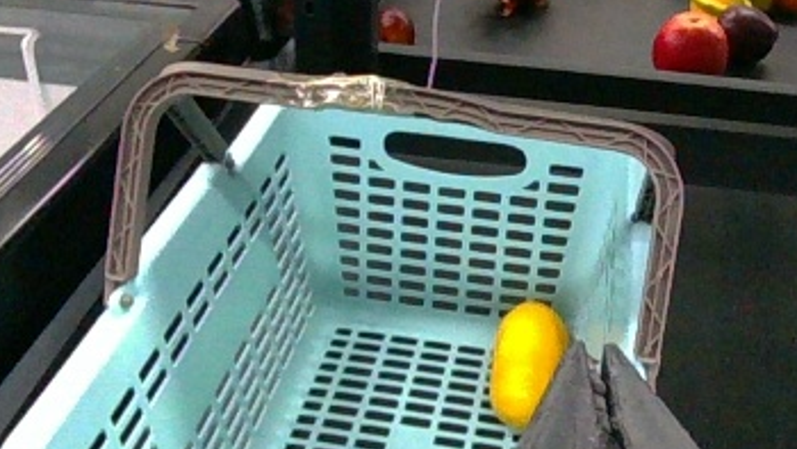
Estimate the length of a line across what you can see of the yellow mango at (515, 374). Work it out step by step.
Physical span ≈ 9.6 cm
Opposite edges: (496, 415), (549, 303)
Apparent span = √((549 − 496)² + (415 − 303)²) = 124 px
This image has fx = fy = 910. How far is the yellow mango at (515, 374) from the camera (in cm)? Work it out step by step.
Distance from the camera = focal length × physical span / apparent span = 910 × 9.6 / 124 = 70.5 cm
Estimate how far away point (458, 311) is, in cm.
76.6
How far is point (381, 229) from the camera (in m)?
0.731
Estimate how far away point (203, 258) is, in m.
0.554
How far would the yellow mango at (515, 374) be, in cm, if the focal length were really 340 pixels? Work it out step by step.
Distance from the camera = focal length × physical span / apparent span = 340 × 9.6 / 124 = 26.3 cm
